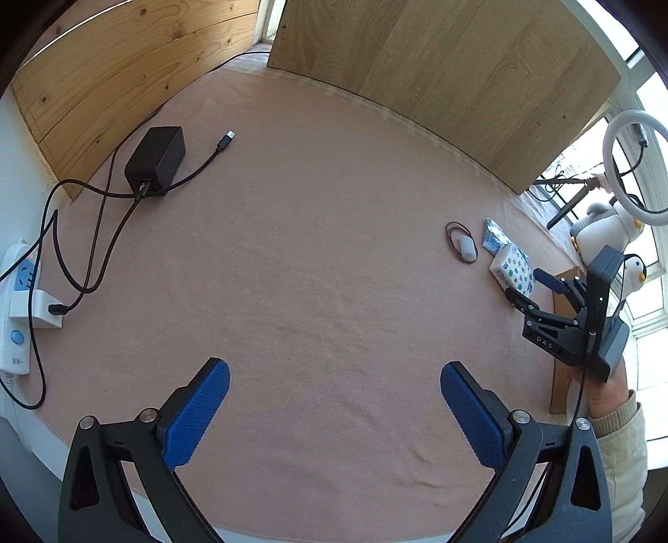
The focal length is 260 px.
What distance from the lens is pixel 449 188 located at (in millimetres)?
336

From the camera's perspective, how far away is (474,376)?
244mm

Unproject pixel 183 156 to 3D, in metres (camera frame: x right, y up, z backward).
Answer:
(-0.168, 0.140, -0.224)

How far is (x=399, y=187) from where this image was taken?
0.300 meters

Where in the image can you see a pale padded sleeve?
(624, 455)

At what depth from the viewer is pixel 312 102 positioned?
0.316m

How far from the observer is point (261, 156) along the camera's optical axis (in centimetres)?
25.4

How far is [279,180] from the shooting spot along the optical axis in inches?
9.82

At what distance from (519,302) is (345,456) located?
10.30 inches

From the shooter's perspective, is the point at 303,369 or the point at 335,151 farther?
the point at 335,151

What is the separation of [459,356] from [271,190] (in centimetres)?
26.3

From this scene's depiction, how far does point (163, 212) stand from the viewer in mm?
201

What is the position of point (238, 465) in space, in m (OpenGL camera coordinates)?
(-0.075, -0.142, -0.153)

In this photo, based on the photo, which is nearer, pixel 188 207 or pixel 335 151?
pixel 188 207

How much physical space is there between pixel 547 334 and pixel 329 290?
0.233 m

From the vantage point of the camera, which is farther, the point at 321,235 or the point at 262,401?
the point at 321,235

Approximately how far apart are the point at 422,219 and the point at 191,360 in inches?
11.16

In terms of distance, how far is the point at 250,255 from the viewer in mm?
215
